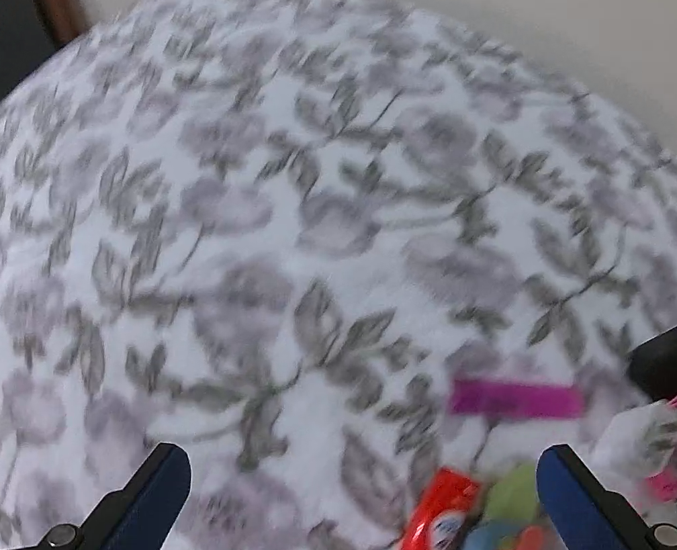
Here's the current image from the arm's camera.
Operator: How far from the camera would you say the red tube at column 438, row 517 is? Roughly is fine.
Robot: 17 cm
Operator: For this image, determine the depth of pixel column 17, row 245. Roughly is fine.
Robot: 27 cm
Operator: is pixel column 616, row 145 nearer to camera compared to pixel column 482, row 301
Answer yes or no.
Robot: No
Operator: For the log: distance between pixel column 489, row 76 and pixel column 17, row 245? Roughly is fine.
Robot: 45 cm
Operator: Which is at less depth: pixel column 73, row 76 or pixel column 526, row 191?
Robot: Pixel column 526, row 191
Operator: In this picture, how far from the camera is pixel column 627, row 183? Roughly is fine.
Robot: 29 cm
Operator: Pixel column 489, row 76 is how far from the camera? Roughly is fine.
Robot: 35 cm
